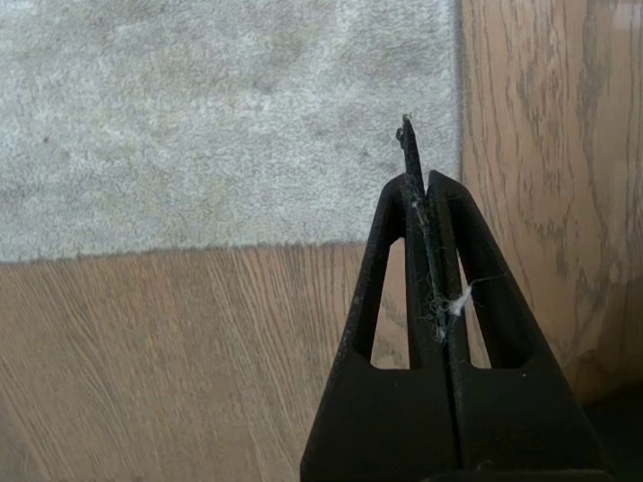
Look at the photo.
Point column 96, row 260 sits 54.9 centimetres from the camera.
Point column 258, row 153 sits 46.9 centimetres from the camera.
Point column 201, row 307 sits 55.8 centimetres from the camera.
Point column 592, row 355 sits 53.8 centimetres from the camera.
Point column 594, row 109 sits 43.4 centimetres from the camera.
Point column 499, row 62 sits 42.8 centimetres from the camera.
